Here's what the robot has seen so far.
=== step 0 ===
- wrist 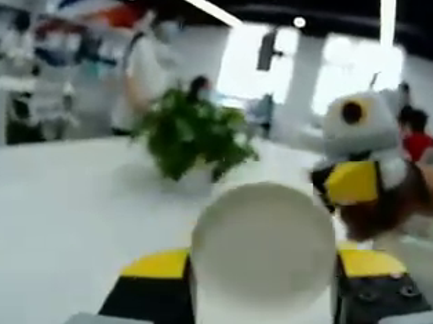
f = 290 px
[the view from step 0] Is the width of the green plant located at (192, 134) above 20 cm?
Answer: yes
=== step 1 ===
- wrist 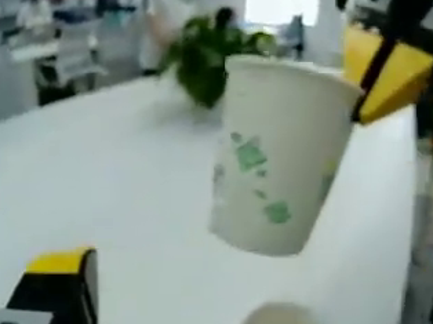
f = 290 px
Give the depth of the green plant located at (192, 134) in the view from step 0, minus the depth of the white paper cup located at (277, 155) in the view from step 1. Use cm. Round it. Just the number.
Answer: 66
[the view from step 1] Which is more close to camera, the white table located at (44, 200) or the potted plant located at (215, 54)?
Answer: white table
